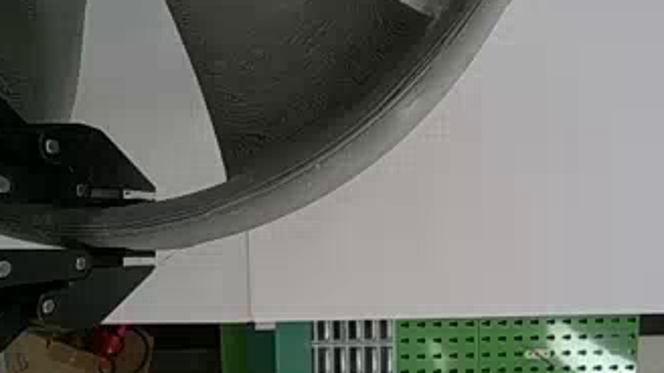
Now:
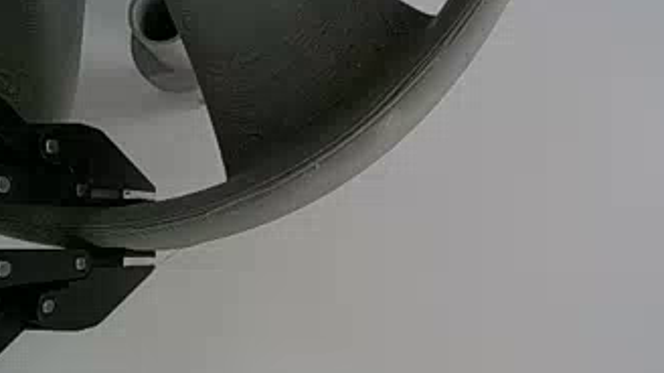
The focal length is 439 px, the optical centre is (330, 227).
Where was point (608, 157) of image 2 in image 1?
out of view
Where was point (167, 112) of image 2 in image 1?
hidden
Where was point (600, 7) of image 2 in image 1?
out of view
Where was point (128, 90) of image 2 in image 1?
hidden
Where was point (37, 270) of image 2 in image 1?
on the gripper
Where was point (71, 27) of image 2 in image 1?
on the gripper
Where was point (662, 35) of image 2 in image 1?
out of view
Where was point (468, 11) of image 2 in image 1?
on the gripper
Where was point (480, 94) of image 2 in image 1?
out of view
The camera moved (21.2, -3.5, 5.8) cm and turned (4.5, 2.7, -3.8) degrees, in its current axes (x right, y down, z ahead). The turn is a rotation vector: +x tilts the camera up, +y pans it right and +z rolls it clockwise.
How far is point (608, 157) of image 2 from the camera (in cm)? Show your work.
Match in image 1: out of view, so can't triangulate
Estimated depth ≈ 38.0 cm
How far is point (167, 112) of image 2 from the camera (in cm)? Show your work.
Match in image 1: hidden, so can't triangulate
Estimated depth ≈ 36.8 cm
